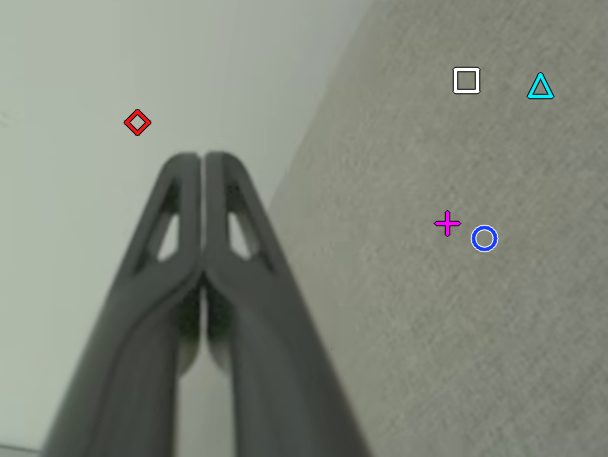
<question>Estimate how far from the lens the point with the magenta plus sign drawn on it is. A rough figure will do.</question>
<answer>The z-distance from the camera to the point with the magenta plus sign drawn on it is 11 in.</answer>
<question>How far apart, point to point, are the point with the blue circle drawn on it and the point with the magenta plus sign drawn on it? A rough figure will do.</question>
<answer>The segment joining the point with the blue circle drawn on it and the point with the magenta plus sign drawn on it has a length of 1 in.</answer>
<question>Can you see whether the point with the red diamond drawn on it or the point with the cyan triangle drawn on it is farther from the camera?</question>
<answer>Of the pair the point with the red diamond drawn on it and the point with the cyan triangle drawn on it, the one farther out is the point with the red diamond drawn on it.</answer>
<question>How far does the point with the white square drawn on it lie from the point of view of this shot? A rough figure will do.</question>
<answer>The depth at the point with the white square drawn on it is 11 in.</answer>
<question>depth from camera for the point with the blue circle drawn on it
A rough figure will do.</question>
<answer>The point with the blue circle drawn on it has a depth from the camera of 10 in.</answer>
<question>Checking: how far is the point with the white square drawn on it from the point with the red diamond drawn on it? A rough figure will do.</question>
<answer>The point with the white square drawn on it and the point with the red diamond drawn on it are 18 in apart.</answer>
